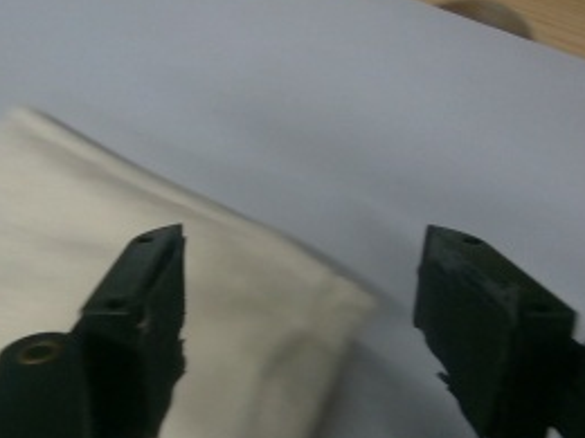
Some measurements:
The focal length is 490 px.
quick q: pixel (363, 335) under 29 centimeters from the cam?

yep

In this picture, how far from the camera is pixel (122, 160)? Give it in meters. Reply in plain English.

Measured from the camera, pixel (122, 160) is 0.175 meters away.

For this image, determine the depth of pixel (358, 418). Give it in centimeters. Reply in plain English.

Relative to the camera, pixel (358, 418) sits at a depth of 13.7 centimeters.

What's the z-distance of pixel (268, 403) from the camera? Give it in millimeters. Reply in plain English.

Pixel (268, 403) has a depth from the camera of 138 millimeters.

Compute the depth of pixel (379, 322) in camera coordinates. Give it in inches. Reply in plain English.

Pixel (379, 322) appears at a camera distance of 5.9 inches.

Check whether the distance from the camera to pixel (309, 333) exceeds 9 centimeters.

yep

